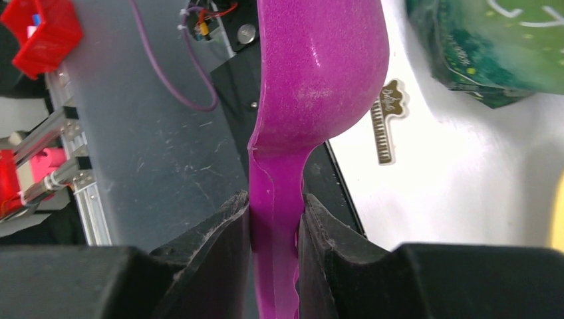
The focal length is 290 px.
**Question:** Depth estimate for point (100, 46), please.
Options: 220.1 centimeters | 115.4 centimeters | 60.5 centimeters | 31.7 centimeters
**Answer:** 60.5 centimeters

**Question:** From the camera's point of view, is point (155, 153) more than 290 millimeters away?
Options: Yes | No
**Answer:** Yes

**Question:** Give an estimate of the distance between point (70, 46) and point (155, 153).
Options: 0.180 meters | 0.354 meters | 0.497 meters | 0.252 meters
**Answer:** 0.354 meters

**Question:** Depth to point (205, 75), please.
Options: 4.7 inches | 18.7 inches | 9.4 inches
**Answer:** 18.7 inches

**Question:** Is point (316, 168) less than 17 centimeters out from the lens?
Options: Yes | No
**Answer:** No

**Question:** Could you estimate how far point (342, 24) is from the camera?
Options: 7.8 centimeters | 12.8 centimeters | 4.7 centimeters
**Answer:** 7.8 centimeters

